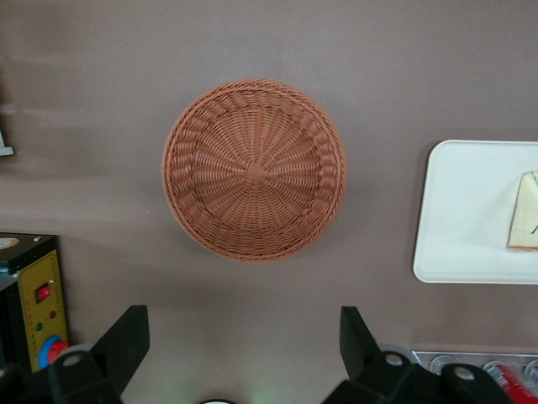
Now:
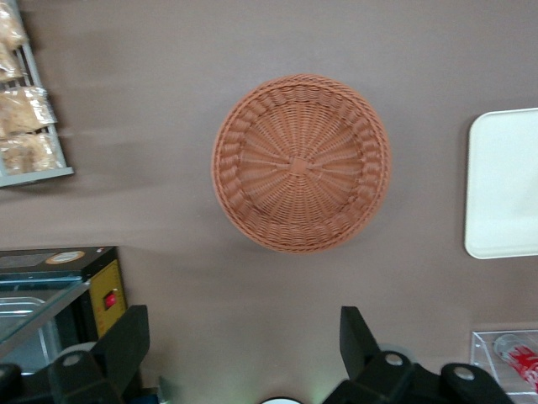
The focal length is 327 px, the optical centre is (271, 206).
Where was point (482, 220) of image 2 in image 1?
[432, 245]
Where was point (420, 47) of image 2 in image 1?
[389, 65]
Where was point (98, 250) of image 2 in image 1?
[35, 239]
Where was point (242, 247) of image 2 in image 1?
[191, 248]
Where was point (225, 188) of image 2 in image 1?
[175, 189]
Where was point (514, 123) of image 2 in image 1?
[471, 153]
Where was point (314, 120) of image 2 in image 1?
[275, 128]
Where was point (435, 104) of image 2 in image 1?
[399, 125]
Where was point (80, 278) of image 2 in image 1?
[6, 270]
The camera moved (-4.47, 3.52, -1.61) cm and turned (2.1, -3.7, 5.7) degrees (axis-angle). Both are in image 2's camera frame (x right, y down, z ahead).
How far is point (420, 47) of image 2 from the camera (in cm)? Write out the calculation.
Same point in image 1: (389, 65)
Lens distortion: small
With the camera's turn undone = (389, 65) rotated by (-2.1, 3.7, -5.7) degrees = (397, 64)
Parallax in x = 397 - 420 = -23 px
Pixels from centre = 397 - 271 = 126 px
Depth = (focal length × move right - pixels from centre × move ahead) / parallax = (327 × (-4.47) - 126 × (-1.61)) / (-23) = (-1461.69 - (-202.86)) / (-23) = -1258.83 / (-23) = 54.7 cm
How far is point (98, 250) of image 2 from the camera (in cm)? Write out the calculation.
Same point in image 1: (35, 239)
Lens distortion: small
With the camera's turn undone = (35, 239) rotated by (-2.1, 3.7, -5.7) degrees = (69, 271)
Parallax in x = 69 - 98 = -29 px
Pixels from centre = 69 - 271 = -202 px
Depth = (focal length × move right - pixels from centre × move ahead) / parallax = (327 × (-4.47) - (-202) × (-1.61)) / (-29) = (-1461.69 - 325.22) / (-29) = -1786.91 / (-29) = 61.6 cm
